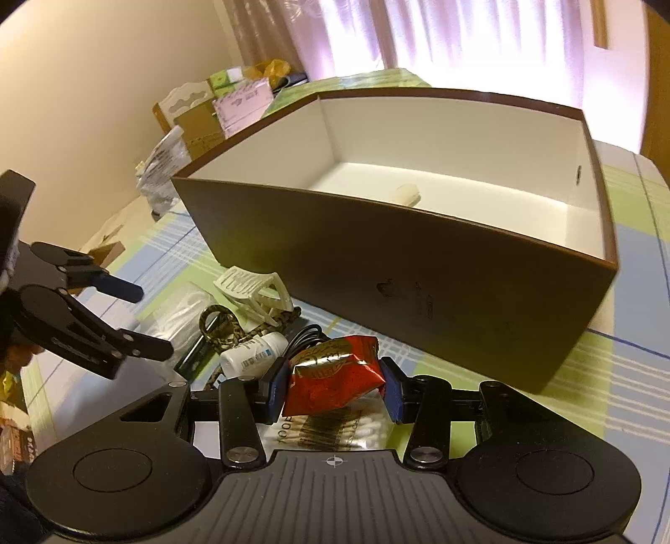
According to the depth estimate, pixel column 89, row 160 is 114 cm from the camera.
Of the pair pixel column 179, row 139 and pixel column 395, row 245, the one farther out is pixel column 179, row 139.
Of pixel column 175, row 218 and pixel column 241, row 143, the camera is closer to pixel column 241, row 143.
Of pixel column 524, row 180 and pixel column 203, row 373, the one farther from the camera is pixel column 524, row 180.
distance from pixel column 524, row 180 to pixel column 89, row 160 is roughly 178 cm
